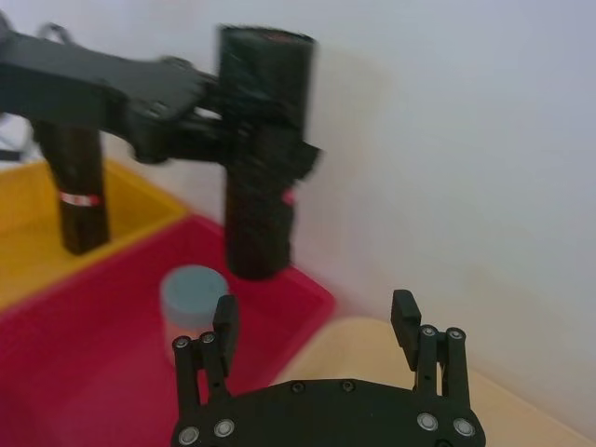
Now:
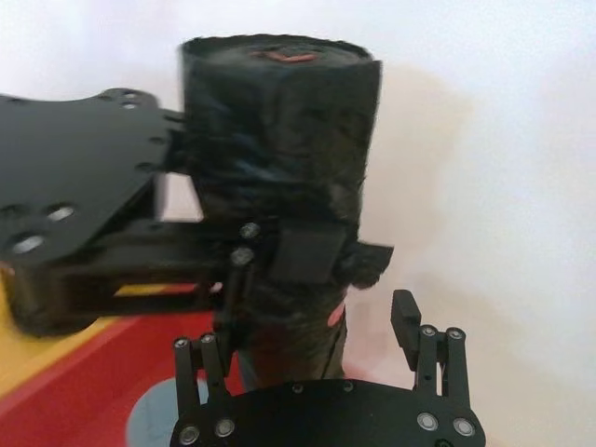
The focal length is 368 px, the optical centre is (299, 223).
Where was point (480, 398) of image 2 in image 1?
[411, 282]
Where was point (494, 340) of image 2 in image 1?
[417, 236]
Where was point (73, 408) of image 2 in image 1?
[122, 294]
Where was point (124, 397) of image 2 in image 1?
[155, 296]
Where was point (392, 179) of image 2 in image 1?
[352, 127]
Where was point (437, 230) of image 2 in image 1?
[380, 161]
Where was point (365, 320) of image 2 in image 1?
[335, 234]
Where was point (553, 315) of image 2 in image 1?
[449, 213]
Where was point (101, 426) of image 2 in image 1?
[140, 313]
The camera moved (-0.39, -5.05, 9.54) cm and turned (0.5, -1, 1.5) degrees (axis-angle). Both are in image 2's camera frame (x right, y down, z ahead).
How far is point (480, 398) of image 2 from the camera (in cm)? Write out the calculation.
Same point in image 1: (411, 282)
Lens distortion: small
Without the rotation = (411, 282) rotated by (-0.5, 1, -1.5) degrees = (420, 283)
Parallax in y = 283 - 398 = -115 px
Pixels from centre = 283 - 223 = 60 px
Depth = (focal length × move down - pixels from centre × move ahead) / parallax = (368 × (-5.05) - 60 × 9.54) / (-115) = (-1858.4 - 572.4) / (-115) = -2430.8 / (-115) = 21.1 cm
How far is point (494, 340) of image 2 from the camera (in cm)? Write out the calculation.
Same point in image 1: (417, 236)
Lens distortion: small
Without the rotation = (417, 236) rotated by (-0.5, 1, -1.5) degrees = (425, 236)
Parallax in y = 236 - 340 = -104 px
Pixels from centre = 236 - 223 = 13 px
Depth = (focal length × move down - pixels from centre × move ahead) / parallax = (368 × (-5.05) - 13 × 9.54) / (-104) = (-1858.4 - 124.02) / (-104) = -1982.42 / (-104) = 19.1 cm
